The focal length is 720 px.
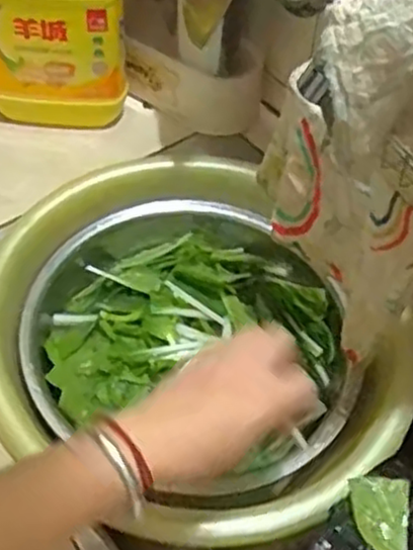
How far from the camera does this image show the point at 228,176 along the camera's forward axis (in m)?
0.753

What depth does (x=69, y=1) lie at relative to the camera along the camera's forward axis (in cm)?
64.4

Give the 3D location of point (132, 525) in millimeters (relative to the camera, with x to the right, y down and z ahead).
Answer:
(-53, 172, 513)

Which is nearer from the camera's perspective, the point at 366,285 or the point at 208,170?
the point at 366,285

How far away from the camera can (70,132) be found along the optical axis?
77.5cm

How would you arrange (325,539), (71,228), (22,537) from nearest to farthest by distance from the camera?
(22,537)
(325,539)
(71,228)

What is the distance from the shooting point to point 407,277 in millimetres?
487

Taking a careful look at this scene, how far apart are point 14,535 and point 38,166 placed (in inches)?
16.36

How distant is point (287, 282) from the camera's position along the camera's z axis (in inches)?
28.93

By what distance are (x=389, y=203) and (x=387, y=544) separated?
21.3 centimetres

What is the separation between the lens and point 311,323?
2.339ft

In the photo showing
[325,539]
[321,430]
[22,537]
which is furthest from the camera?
[321,430]

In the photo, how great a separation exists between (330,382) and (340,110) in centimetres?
35.1

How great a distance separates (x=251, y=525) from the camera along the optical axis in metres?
0.522

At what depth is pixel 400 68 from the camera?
36.7 cm

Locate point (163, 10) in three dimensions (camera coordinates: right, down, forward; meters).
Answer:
(-0.046, -0.286, 0.755)

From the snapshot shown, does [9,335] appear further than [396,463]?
Yes

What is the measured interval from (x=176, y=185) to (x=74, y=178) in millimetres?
107

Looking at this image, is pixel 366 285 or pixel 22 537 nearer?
pixel 22 537

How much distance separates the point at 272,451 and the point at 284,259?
0.207 metres

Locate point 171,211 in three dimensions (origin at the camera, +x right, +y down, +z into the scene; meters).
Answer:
(-0.037, -0.067, 0.748)

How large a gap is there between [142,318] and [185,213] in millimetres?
133

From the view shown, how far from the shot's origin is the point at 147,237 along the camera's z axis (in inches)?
29.71
